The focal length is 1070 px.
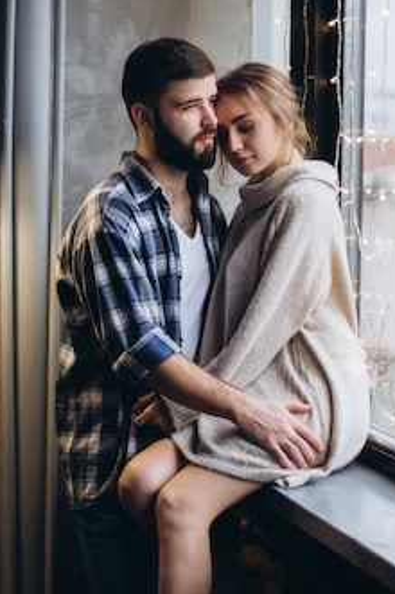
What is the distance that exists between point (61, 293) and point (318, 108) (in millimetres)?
849

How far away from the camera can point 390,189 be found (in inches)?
100

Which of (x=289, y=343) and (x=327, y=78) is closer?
(x=289, y=343)

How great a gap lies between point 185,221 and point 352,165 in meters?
0.46

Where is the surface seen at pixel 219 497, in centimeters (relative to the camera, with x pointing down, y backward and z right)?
(42, -225, 5)

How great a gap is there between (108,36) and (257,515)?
1.39 m

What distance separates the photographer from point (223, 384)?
2256 millimetres

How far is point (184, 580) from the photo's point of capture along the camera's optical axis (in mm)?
2197

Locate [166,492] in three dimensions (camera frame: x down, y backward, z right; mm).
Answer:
(411, -2234, -65)

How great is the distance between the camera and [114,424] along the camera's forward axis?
250 centimetres

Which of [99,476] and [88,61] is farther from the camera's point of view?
[88,61]

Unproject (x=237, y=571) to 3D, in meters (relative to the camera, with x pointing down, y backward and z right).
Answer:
(0.69, -2.67, 0.10)

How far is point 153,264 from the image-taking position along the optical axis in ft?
8.15

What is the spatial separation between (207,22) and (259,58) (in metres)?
0.18

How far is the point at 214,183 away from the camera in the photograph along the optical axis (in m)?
3.14

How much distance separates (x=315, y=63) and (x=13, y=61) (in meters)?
0.81

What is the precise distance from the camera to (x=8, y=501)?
9.88 ft

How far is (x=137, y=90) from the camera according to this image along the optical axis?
8.30ft

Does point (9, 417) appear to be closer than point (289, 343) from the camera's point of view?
No

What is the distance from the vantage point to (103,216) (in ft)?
7.87

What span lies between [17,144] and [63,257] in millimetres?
586
